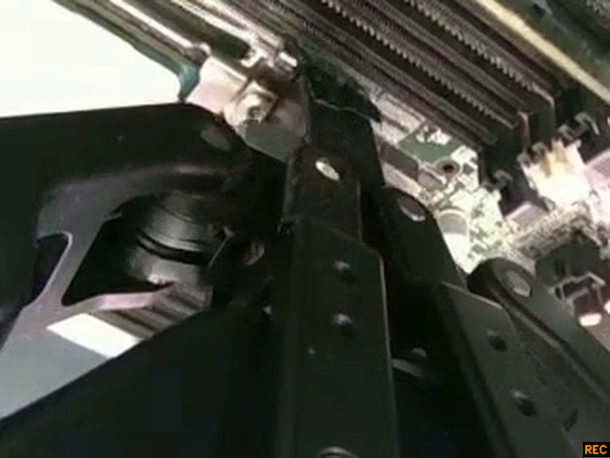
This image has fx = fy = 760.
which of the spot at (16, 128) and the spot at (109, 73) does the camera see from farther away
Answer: spot at (109, 73)
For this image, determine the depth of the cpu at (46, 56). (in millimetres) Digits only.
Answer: 149
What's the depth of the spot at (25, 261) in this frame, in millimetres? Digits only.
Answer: 74
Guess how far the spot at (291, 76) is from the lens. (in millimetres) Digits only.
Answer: 152
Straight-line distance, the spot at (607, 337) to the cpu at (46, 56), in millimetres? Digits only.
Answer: 150
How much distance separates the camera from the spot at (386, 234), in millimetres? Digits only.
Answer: 115
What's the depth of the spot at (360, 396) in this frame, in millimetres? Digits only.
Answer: 75
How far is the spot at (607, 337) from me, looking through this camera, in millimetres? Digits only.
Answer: 195
